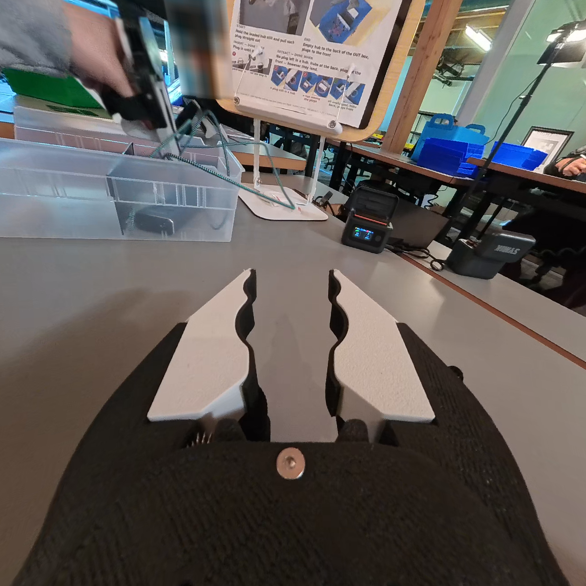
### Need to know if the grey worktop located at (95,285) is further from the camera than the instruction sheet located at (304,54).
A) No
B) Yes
A) No

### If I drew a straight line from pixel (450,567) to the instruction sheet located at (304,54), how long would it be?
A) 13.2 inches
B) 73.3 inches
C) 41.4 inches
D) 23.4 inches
D) 23.4 inches

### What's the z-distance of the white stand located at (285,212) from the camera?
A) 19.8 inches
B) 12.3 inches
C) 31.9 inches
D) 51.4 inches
A) 19.8 inches

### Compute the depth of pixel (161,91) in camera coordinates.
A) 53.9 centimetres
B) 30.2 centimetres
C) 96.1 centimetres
B) 30.2 centimetres

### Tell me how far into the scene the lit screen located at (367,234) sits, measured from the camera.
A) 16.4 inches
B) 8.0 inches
A) 16.4 inches

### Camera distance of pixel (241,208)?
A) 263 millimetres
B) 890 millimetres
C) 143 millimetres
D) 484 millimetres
D) 484 millimetres

